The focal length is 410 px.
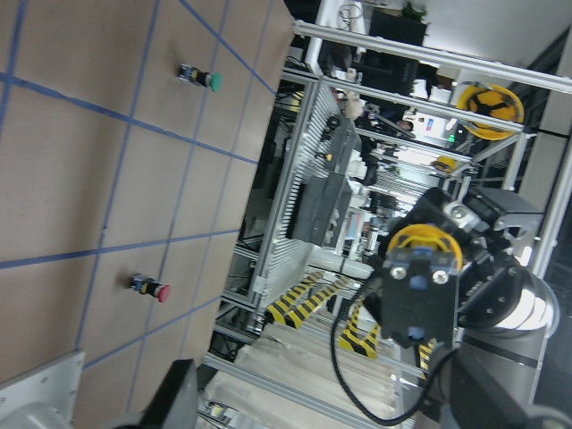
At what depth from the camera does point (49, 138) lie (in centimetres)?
57.1

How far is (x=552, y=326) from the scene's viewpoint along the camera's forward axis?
42.4cm

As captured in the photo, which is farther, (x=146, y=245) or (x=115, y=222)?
(x=146, y=245)

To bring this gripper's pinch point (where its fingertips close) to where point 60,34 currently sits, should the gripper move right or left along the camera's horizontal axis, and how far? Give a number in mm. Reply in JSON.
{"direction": "left", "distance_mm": 309}

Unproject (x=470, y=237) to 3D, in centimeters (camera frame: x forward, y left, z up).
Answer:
(30.0, -13.2, -1.5)

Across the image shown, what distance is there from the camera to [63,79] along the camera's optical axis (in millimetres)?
562

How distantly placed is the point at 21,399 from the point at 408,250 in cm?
68.7

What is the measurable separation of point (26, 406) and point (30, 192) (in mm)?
358

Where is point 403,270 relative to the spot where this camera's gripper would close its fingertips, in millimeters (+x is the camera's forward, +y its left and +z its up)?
(104, -61, 23)

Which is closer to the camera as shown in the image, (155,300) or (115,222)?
(115,222)

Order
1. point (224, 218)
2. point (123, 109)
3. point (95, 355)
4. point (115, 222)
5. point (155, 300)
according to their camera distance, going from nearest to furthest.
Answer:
point (123, 109) < point (115, 222) < point (95, 355) < point (155, 300) < point (224, 218)

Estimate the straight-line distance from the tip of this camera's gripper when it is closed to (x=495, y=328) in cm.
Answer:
29.2

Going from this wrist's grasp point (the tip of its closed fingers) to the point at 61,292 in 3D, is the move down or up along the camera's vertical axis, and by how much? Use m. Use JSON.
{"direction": "down", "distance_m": 0.070}

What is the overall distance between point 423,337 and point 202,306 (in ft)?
3.71

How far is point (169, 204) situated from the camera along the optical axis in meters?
0.94

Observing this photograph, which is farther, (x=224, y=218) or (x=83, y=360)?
(x=224, y=218)

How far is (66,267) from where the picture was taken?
0.68 m

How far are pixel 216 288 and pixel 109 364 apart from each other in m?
0.53

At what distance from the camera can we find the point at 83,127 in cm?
62.3

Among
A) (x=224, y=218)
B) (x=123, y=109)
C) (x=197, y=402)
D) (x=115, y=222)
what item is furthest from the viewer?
(x=224, y=218)

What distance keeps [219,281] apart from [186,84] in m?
0.74

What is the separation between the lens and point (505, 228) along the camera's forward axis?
12.24 inches

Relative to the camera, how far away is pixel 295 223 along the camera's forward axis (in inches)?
87.54

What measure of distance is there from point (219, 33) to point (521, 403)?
0.87 meters

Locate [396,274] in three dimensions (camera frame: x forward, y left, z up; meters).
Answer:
(0.266, -0.069, -0.038)

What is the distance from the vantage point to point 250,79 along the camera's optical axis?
115.1cm

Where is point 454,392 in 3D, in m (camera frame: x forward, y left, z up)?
(0.142, -0.057, -0.060)
